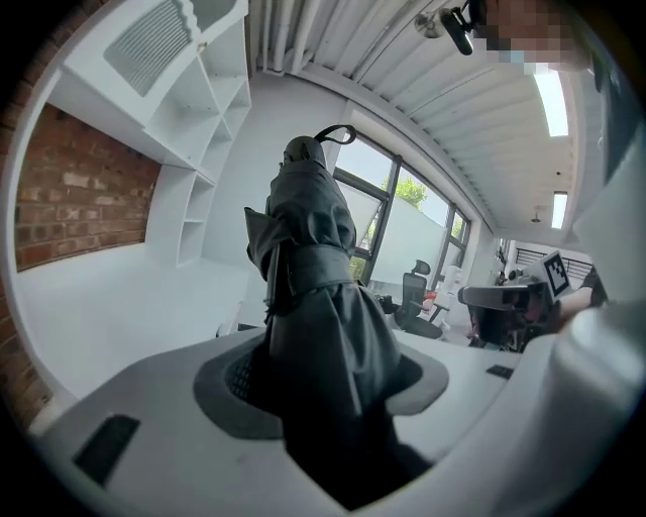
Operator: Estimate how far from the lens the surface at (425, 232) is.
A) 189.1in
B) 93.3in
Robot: B)
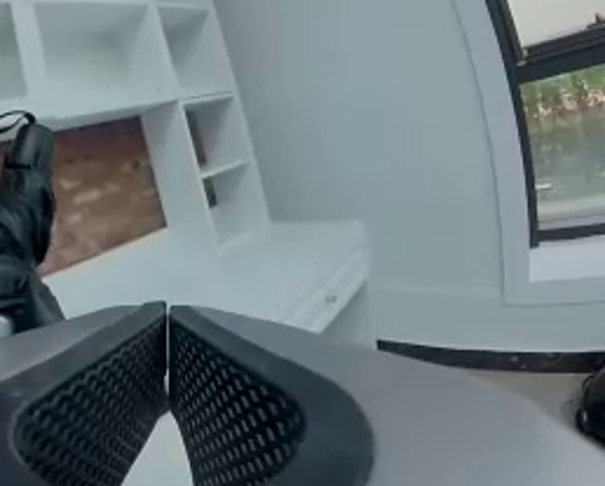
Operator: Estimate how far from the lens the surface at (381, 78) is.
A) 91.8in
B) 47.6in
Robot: B)
